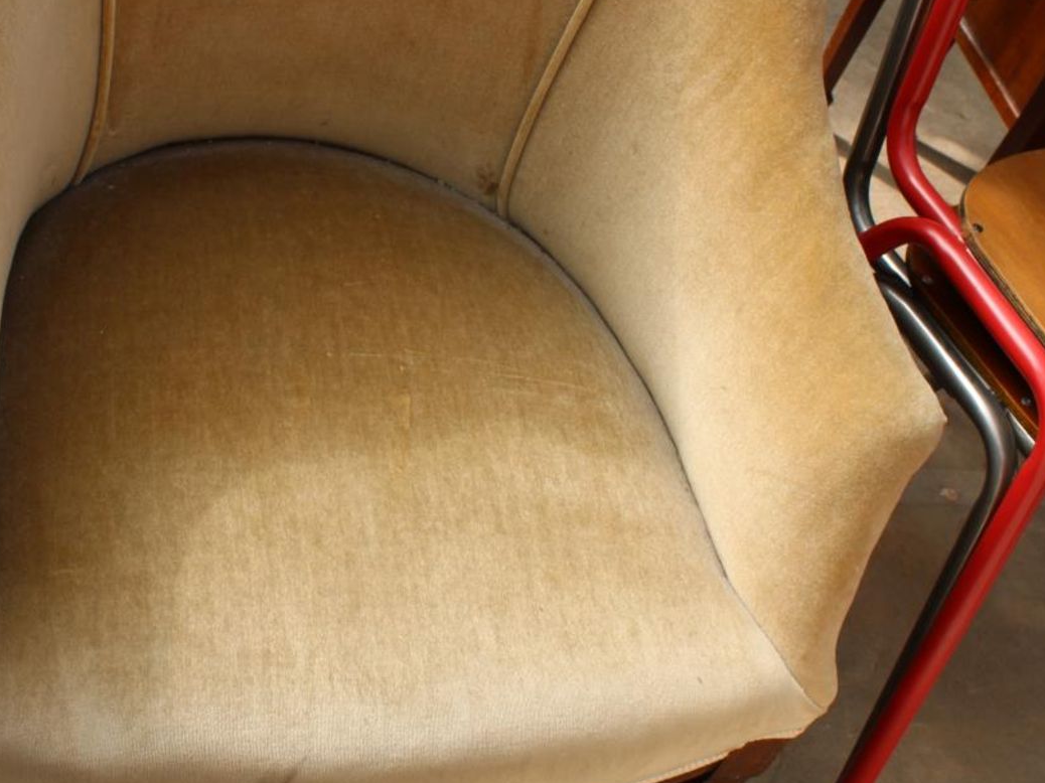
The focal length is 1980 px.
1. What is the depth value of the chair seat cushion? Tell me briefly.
About 1149 millimetres.
